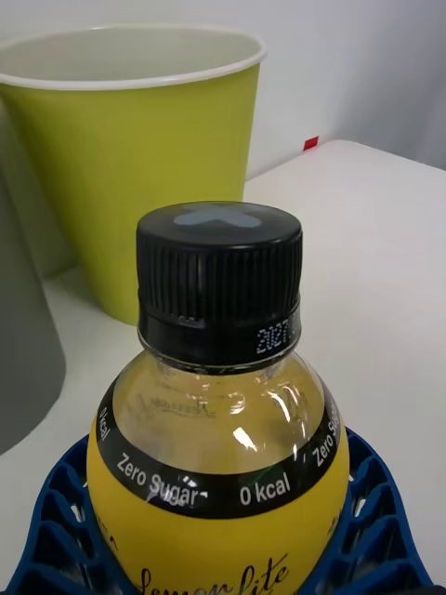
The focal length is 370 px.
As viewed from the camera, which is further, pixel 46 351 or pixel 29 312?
pixel 46 351

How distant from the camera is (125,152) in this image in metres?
0.231

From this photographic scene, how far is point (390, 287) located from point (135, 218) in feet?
0.961

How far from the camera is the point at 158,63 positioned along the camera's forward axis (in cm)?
35.1

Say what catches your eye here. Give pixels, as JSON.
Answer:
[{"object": "PET bottle", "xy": [218, 446]}]

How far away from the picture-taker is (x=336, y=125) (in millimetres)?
672

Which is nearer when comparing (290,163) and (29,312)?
(29,312)

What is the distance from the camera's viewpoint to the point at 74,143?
0.228m

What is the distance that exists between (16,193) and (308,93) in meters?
0.466

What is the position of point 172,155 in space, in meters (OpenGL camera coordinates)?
(-0.033, 0.095, -0.240)

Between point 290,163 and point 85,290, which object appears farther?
point 290,163

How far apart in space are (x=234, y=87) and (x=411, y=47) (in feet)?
2.265

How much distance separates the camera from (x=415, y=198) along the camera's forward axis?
547 millimetres

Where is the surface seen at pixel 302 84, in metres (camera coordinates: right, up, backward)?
(0.125, 0.333, -0.561)

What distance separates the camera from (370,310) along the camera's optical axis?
15.20 inches

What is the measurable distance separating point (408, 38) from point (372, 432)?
2.467 feet

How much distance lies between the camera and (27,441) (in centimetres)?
29.0

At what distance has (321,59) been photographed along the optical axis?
0.562 meters
